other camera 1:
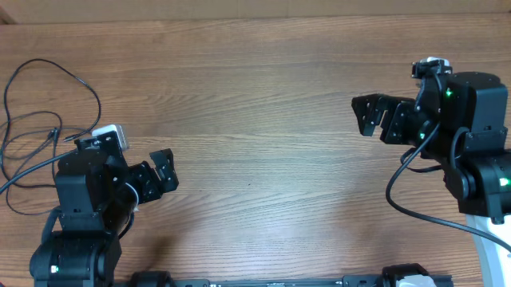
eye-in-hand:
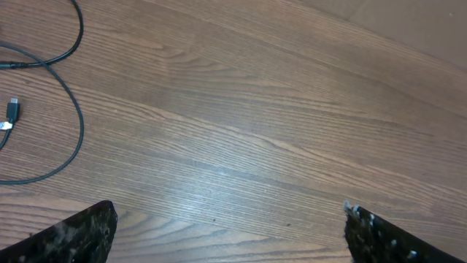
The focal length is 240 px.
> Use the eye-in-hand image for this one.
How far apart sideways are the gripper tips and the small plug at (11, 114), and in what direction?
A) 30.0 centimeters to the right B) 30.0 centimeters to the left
B) 30.0 centimeters to the left
